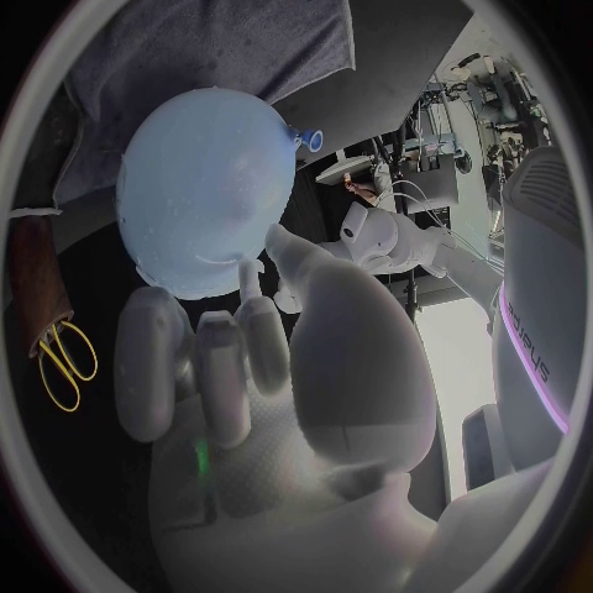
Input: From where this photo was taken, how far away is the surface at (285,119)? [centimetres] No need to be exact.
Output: 24 cm
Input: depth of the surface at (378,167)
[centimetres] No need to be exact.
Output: 111 cm
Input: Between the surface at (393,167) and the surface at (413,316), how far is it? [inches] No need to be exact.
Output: 21 in
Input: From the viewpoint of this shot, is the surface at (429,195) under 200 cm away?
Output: yes
